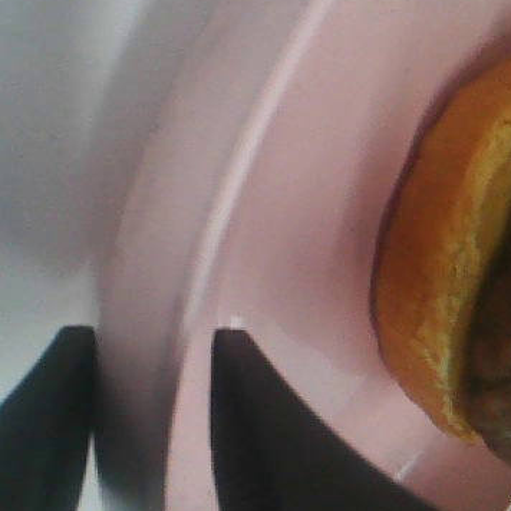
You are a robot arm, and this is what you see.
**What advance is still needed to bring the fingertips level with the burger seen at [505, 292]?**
2.6 centimetres more.

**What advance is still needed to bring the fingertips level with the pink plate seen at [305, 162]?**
3.7 centimetres more.

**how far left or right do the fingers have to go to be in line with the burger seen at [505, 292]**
From here, 7.0 centimetres to the right.

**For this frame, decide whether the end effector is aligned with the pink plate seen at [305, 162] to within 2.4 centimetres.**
no

